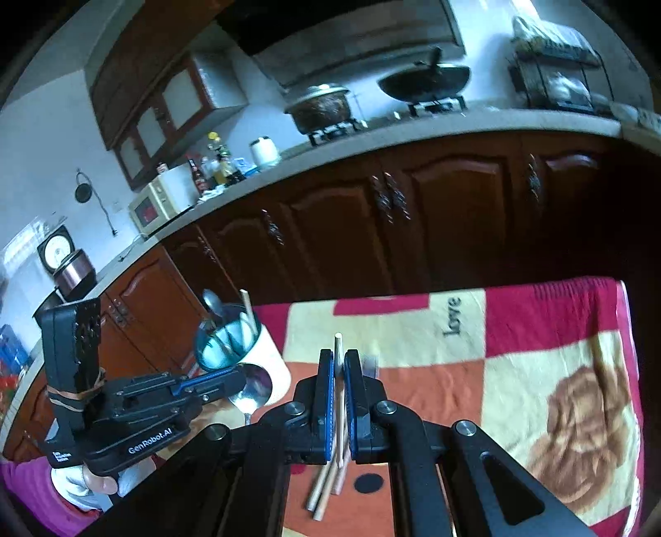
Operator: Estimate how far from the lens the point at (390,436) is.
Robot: 70 millimeters
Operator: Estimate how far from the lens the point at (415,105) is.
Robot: 677 millimeters
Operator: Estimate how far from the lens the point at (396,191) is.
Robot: 650 millimeters
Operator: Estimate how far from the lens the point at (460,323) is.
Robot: 328 millimeters
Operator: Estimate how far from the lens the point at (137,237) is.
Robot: 1417 millimeters
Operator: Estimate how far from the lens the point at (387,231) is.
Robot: 741 millimeters
